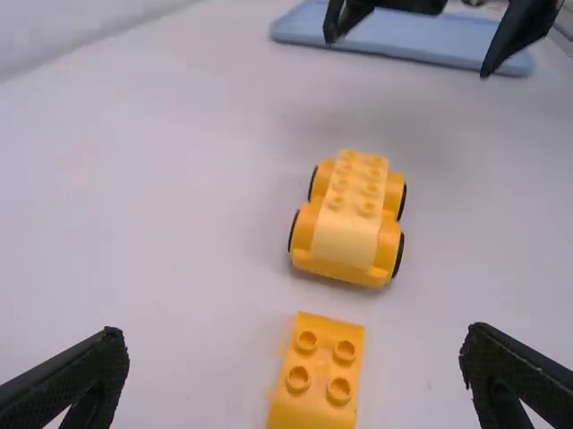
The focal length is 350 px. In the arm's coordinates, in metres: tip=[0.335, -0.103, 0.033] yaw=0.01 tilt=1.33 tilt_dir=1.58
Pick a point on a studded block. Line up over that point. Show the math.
Studded block: pixel (318, 376)
Going straight down, the gripper lands at: (297, 416)
Offset right in the picture ≈ 0.008 m
Offset up in the picture ≈ 0.015 m
Picture right, in the arm's axes = (cos(yaw), sin(yaw)) = (cos(0.01), sin(0.01)) = (1.000, 0.010)
Picture up, in the arm's axes = (-sin(yaw), cos(yaw)) = (-0.010, 1.000)
Move = offset right × picture right + offset up × picture up = 0.008 × (1.000, 0.010) + 0.015 × (-0.010, 1.000) = (0.008, 0.015) m
Target = tip + move = (0.335, -0.103) + (0.008, 0.015) = (0.343, -0.088) m
Distance to move = √(0.008² + 0.015²) = 0.017 m
Lined up to begin with (within 0.02 m)? 0.017 < 0.02, so yes
